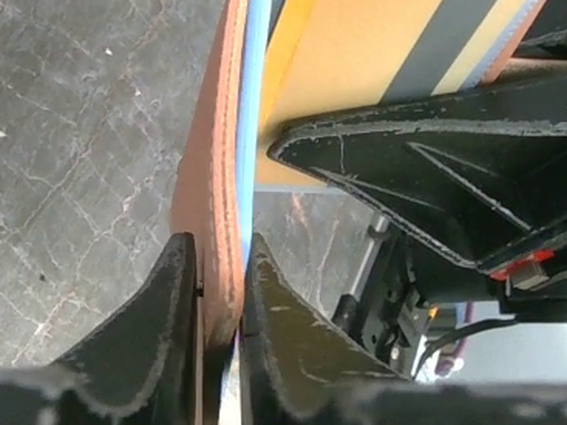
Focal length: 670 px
(1) Is distance camera to the spot at pixel 286,323 smaller than 6.3cm?
a: Yes
b: No
Solution: b
(2) distance camera the spot at pixel 509,272
a: 44cm
b: 22cm
c: 91cm
d: 187cm
Solution: b
(3) Say the depth of the spot at pixel 44,112.
a: 27cm
b: 14cm
c: 51cm
d: 7cm
Solution: a
(4) The spot at pixel 342,314 is how far from the camera?
a: 43cm
b: 67cm
Solution: a
(5) Farther one, the spot at pixel 419,257 or the spot at pixel 121,116?
a: the spot at pixel 121,116
b: the spot at pixel 419,257
Solution: b
